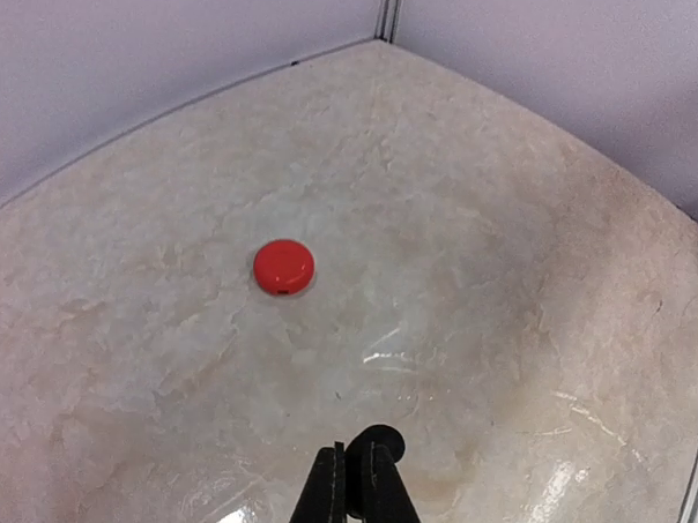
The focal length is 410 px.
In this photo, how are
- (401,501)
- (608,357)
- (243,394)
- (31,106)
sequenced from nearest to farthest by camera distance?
1. (401,501)
2. (243,394)
3. (608,357)
4. (31,106)

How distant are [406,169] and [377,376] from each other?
9.68 inches

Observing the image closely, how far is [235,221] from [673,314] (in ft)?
1.55

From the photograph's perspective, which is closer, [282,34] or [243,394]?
[243,394]

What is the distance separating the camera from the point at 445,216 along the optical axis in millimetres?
401

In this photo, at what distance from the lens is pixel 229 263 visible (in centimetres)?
33.6

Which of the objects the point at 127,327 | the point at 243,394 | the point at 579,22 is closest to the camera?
the point at 243,394

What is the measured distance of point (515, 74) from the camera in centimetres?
64.1

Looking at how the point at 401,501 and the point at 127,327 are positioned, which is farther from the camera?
the point at 127,327

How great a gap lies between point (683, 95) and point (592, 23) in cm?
18.5

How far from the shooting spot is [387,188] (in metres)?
0.42

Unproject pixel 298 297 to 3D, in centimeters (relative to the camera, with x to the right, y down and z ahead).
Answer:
(-4.0, 2.8, 32.2)

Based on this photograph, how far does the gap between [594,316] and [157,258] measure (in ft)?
1.32

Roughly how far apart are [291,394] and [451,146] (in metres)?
0.36

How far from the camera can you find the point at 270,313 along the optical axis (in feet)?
1.02

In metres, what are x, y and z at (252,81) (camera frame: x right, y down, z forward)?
(-0.141, -0.264, 0.548)

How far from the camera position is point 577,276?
36.8 centimetres

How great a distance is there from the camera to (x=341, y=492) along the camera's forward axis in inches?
2.90

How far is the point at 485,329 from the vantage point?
0.32m

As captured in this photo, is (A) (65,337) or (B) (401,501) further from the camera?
(A) (65,337)

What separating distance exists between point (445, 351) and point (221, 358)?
0.17m

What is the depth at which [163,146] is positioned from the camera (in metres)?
0.43

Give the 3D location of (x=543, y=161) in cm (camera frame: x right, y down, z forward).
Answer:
(26.1, -13.4, 49.4)
